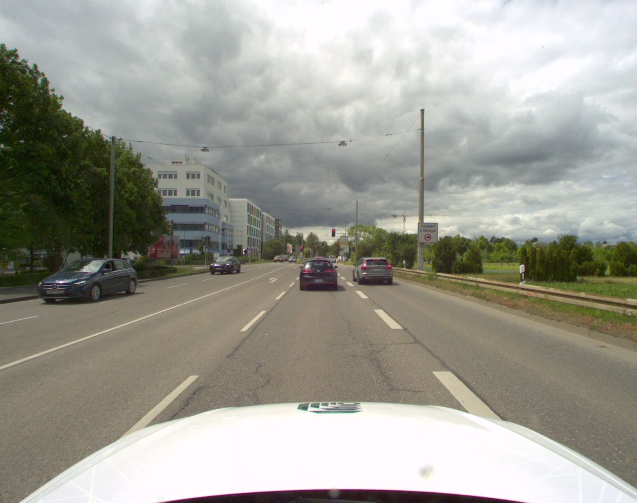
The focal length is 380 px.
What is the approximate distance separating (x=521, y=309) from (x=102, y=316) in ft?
35.7

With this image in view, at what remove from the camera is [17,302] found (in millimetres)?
14021

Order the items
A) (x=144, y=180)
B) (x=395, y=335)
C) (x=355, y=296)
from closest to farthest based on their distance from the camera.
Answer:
1. (x=395, y=335)
2. (x=355, y=296)
3. (x=144, y=180)

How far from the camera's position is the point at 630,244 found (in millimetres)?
50037

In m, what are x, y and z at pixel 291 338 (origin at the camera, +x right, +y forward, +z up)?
(-0.49, 7.20, -1.61)

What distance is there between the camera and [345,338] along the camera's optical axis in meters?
7.21

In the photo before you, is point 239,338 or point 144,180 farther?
point 144,180

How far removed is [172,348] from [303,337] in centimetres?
234

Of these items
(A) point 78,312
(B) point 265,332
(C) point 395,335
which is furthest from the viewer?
(A) point 78,312

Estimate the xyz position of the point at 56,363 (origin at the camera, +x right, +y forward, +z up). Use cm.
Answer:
(-380, 561, -161)

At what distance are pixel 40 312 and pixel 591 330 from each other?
14218mm

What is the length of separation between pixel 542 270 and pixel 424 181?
26.8 metres

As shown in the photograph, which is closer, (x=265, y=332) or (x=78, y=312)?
(x=265, y=332)

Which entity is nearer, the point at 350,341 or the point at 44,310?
the point at 350,341

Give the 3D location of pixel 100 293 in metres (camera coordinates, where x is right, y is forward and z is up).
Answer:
(-8.05, 14.28, -1.55)

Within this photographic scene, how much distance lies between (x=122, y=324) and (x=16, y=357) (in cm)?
291

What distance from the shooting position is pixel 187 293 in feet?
54.2

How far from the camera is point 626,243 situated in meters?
50.3

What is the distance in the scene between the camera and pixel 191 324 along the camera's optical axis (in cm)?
880

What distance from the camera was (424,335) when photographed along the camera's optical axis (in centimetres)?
739

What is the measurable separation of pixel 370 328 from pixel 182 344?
3764mm

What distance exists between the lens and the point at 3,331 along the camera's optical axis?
8.46 meters

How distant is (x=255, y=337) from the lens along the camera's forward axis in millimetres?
7368
